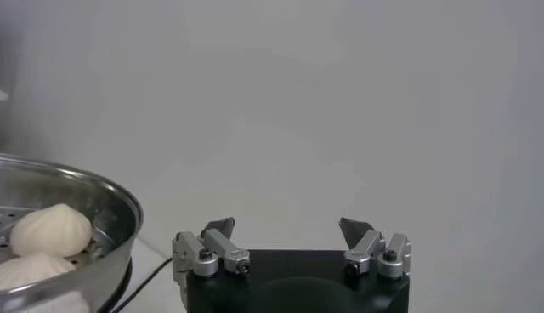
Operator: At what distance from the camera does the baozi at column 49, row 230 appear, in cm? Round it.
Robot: The baozi at column 49, row 230 sits about 31 centimeters away.
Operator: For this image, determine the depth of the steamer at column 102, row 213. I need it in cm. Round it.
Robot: About 38 centimeters from the camera.
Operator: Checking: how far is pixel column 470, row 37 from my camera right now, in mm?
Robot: Depth: 384 millimeters.
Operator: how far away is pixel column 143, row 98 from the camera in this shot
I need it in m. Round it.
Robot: Maybe 0.68 meters.
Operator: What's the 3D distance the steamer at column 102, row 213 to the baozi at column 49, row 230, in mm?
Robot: I'd say 72 millimeters.
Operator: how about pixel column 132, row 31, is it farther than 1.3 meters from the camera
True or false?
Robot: False.
